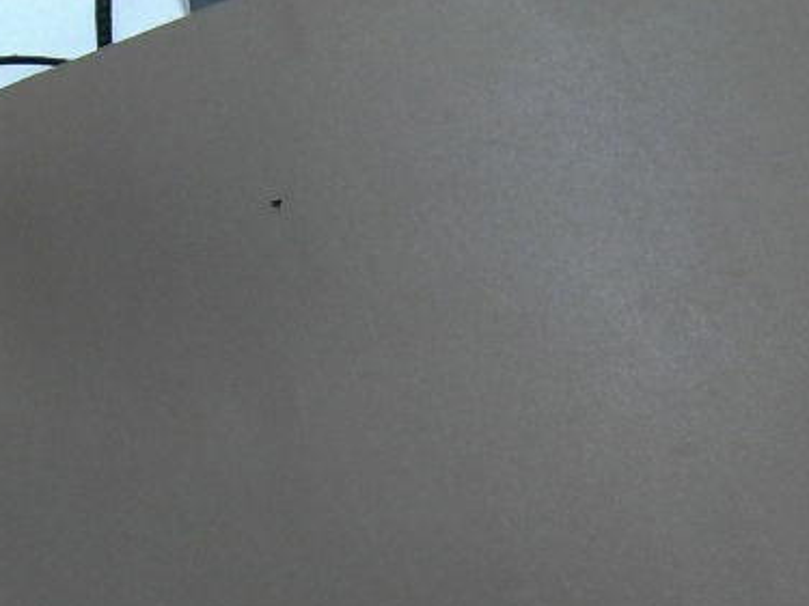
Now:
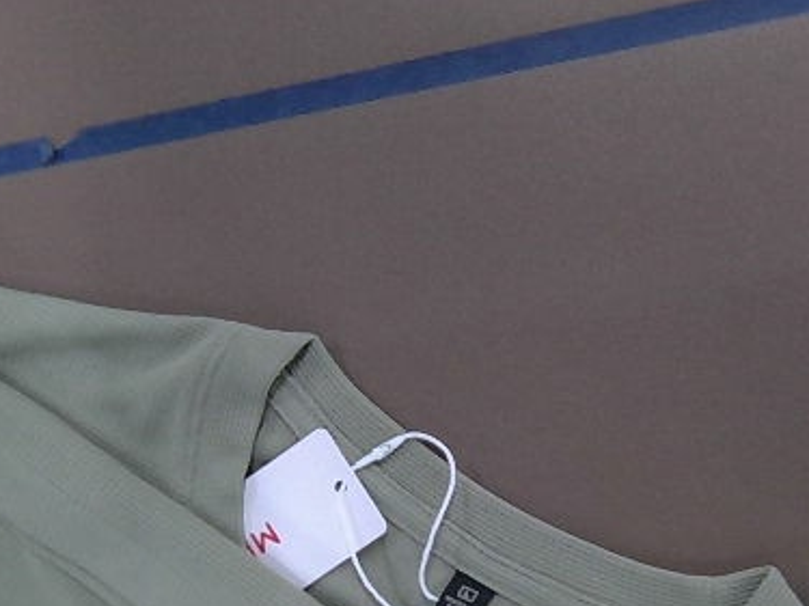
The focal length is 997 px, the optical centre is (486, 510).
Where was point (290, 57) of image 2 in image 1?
out of view
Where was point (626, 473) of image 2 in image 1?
out of view
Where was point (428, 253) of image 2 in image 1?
out of view
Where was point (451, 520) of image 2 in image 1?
out of view
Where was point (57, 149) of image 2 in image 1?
out of view
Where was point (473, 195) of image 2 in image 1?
out of view
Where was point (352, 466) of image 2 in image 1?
out of view
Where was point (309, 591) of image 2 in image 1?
out of view
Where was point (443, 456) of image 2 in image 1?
out of view
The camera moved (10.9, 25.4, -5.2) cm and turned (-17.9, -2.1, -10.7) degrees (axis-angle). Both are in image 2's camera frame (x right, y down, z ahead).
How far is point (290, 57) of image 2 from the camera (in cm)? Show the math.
In image 1: out of view, so can't triangulate
Estimated depth ≈ 31.7 cm
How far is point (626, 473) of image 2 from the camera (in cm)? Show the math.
In image 1: out of view, so can't triangulate
Estimated depth ≈ 30.9 cm
